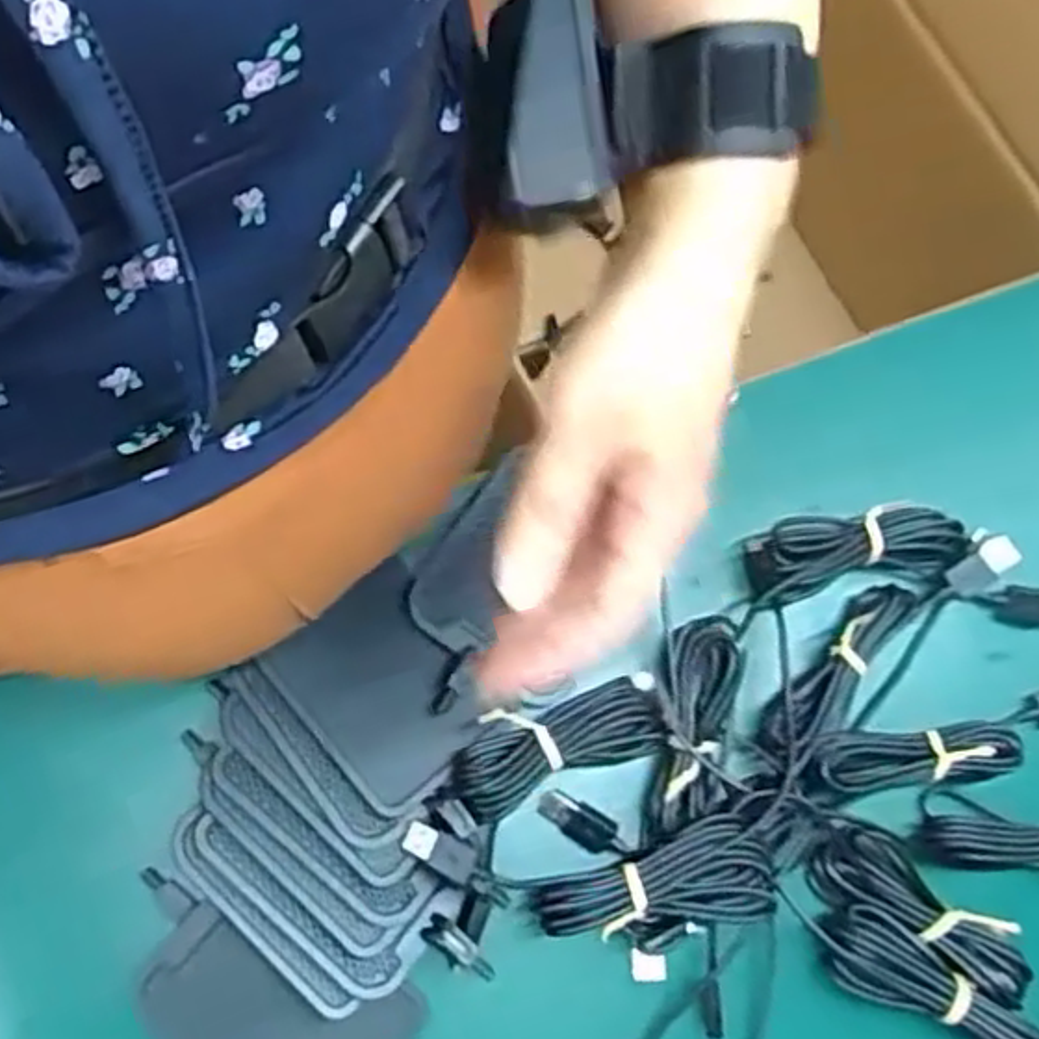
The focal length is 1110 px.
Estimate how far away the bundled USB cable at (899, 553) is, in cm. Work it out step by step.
Endpoints: (743, 580), (1012, 548)
Actual size ≈ 11.8 cm
Size in pixels = √((1012 - 743)² + (580 - 548)²) = 271 px
Depth = focal length · actual size / size in pixels = 1110 · 11.8 / 271 = 48.3 cm
